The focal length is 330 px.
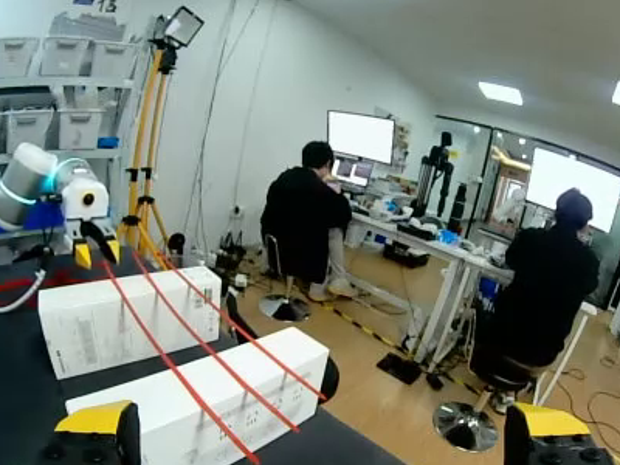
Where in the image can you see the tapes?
[172,355]

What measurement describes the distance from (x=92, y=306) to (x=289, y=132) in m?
3.134

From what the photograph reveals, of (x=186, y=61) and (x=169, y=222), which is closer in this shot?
(x=186, y=61)

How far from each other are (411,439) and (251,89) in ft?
9.588

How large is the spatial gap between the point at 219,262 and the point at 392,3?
278.3 centimetres

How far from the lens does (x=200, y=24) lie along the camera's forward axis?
5.331 feet

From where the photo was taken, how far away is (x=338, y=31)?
3.298 metres

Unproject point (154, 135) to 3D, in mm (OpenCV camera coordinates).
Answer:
(-1087, -700, 2044)

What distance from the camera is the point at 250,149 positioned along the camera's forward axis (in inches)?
117.28

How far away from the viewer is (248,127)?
2.898 m

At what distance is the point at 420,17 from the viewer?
2.551 meters

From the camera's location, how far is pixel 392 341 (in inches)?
80.70

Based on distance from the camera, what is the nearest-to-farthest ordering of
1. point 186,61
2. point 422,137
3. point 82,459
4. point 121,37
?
point 82,459 → point 121,37 → point 186,61 → point 422,137

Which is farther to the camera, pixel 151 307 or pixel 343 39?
pixel 343 39

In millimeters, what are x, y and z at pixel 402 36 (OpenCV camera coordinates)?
(1004, -2257, 3131)

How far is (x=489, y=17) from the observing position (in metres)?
2.047

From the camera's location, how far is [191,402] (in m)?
0.235

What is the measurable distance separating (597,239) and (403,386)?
182.90 inches
